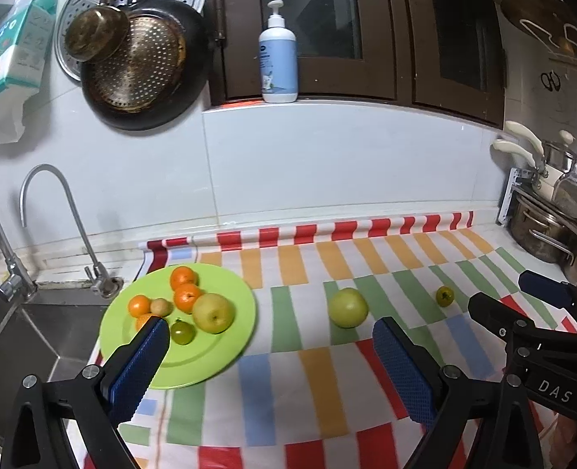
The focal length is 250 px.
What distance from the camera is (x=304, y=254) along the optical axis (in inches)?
17.46

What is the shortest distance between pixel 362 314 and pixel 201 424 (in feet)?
0.71

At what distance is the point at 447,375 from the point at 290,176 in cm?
40.0

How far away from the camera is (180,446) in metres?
0.16

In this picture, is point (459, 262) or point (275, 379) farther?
point (459, 262)

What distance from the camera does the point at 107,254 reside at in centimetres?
42.6

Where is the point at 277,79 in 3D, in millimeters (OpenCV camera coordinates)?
(-13, -249, 352)

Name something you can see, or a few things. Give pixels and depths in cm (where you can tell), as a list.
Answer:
- green plate (229, 346): 26.1 cm
- striped cloth (307, 379): 23.8 cm
- sink (22, 330)
- large green apple (349, 308): 28.0 cm
- yellow-green apple (213, 312): 27.1 cm

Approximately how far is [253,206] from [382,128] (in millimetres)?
275

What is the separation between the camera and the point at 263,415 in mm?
201

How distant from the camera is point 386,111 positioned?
1.284 feet

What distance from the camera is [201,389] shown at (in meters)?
0.22

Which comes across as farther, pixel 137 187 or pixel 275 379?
pixel 137 187

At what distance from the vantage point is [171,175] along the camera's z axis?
39.4 cm

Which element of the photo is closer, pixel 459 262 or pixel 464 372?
pixel 464 372

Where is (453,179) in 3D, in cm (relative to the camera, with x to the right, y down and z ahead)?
(37.4, -12.8, 47.8)

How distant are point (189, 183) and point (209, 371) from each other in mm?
307

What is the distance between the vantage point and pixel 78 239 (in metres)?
0.41
